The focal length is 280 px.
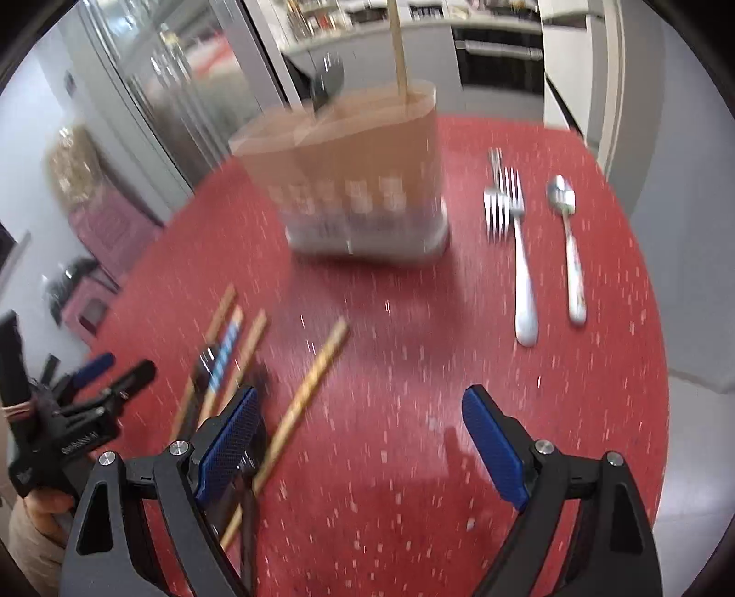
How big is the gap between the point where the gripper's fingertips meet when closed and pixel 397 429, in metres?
0.064

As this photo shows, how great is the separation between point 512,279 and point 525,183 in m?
0.154

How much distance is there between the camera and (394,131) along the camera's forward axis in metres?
0.138

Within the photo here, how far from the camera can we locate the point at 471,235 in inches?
9.60

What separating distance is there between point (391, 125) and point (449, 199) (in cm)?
16.5

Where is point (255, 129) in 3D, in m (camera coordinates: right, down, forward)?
(-0.097, -0.170, 0.208)

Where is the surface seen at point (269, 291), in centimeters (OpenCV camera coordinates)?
(-9.0, -2.2, 27.2)

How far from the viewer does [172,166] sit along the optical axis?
32.56 inches

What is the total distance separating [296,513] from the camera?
156 millimetres

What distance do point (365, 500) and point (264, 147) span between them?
0.248 meters

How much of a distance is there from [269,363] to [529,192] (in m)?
0.323

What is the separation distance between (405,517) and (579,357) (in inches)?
6.44

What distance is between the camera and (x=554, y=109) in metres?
0.561

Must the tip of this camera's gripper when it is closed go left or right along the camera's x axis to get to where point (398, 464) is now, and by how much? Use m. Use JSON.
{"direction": "right", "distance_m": 0.024}

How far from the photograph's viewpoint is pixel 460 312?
8.12 inches

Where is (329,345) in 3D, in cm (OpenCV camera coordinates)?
(-2.4, 2.4, 21.6)

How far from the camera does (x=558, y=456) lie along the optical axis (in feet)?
0.200

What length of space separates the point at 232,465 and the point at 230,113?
0.901 meters

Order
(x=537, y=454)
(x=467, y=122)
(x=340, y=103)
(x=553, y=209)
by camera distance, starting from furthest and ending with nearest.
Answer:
(x=467, y=122)
(x=553, y=209)
(x=340, y=103)
(x=537, y=454)

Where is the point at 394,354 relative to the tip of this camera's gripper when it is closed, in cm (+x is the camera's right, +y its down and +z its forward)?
(2.4, -0.7, 7.4)

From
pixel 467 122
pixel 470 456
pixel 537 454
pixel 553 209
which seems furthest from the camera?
pixel 467 122

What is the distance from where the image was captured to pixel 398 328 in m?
0.214

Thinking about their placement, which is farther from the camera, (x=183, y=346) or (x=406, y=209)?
(x=183, y=346)

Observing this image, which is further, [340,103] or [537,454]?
[340,103]

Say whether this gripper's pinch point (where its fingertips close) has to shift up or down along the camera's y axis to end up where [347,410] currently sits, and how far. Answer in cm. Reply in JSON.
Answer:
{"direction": "down", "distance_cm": 3.1}

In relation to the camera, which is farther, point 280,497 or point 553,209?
point 553,209

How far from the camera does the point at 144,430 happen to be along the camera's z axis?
0.730 feet
